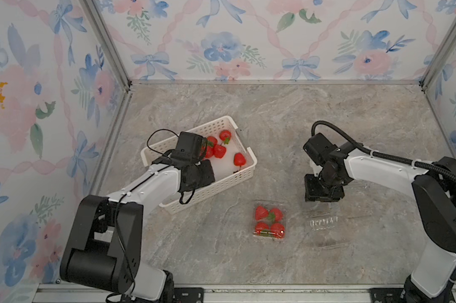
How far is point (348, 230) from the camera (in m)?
0.880
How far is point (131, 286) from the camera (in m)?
0.477
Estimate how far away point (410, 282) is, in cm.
66.3
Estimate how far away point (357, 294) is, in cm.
78.2
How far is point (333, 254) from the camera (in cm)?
83.7
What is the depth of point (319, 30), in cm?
109.6
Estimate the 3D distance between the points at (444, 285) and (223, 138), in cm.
69.1
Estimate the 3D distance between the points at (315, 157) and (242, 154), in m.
0.279
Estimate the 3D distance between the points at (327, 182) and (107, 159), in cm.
71.8
